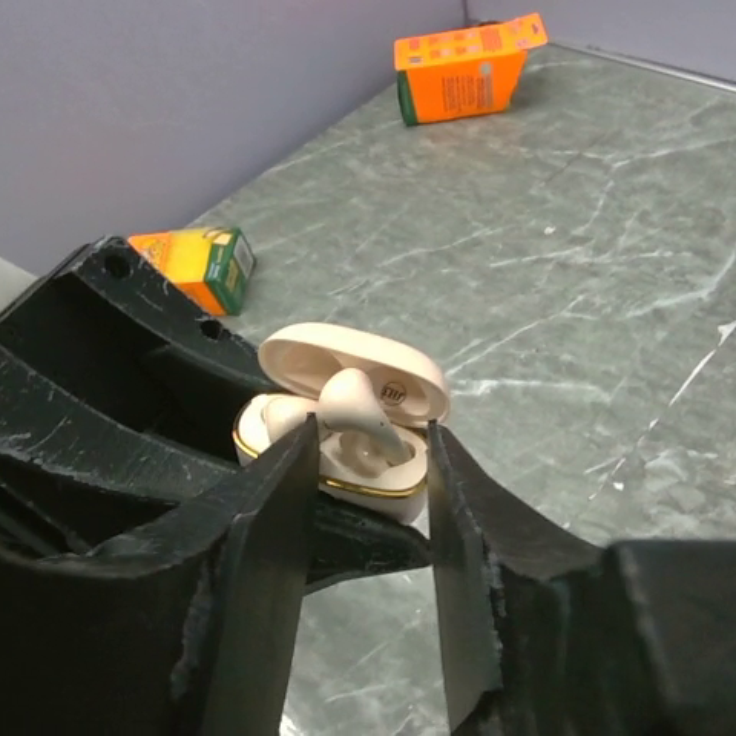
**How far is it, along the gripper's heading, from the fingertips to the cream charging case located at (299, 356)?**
Approximately 0.9 in.

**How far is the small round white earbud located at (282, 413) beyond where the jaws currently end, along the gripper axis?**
0.3 in ahead.

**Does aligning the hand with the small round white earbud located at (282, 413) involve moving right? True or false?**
False

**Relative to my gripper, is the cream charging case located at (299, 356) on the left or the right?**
Left, judging by the image.

